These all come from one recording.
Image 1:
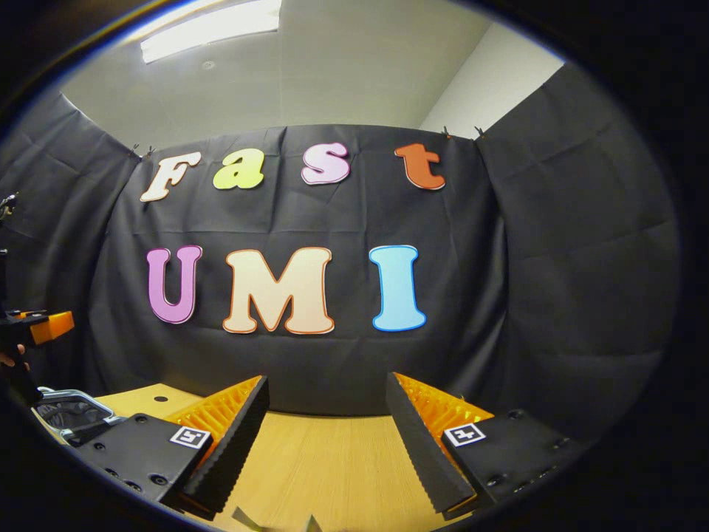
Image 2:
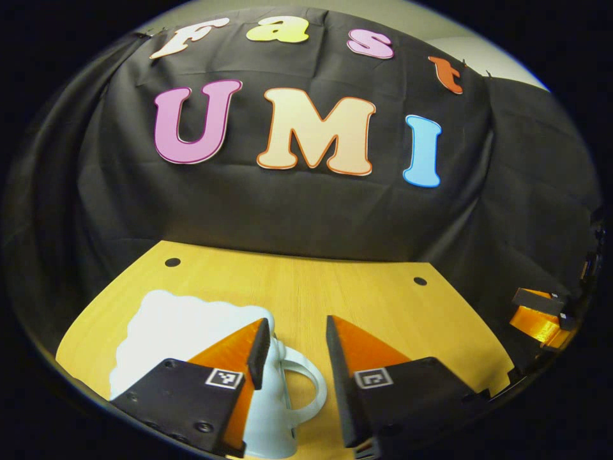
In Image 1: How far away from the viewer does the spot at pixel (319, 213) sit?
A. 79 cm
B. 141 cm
A.
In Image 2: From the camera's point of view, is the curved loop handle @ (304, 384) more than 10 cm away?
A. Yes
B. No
A.
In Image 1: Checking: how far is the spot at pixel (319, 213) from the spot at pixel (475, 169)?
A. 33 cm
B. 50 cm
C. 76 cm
C.
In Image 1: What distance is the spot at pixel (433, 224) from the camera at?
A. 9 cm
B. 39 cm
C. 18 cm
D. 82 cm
D.
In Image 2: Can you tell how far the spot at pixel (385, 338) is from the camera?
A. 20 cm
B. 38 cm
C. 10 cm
B.
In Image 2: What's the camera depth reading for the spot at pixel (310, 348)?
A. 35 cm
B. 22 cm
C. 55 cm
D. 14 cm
A.
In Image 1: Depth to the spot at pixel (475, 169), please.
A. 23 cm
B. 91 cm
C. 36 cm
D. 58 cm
B.
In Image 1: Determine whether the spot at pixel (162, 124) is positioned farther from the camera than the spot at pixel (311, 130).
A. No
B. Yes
B.
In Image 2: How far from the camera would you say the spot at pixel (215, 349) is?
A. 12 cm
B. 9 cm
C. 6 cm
B.
